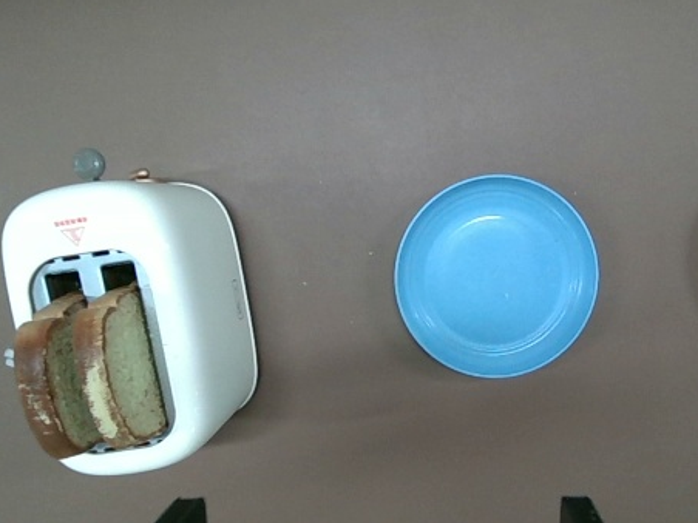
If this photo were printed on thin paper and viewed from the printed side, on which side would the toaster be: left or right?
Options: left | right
left
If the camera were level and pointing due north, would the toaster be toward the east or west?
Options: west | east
west
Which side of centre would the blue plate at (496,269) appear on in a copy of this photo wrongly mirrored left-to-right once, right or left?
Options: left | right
left
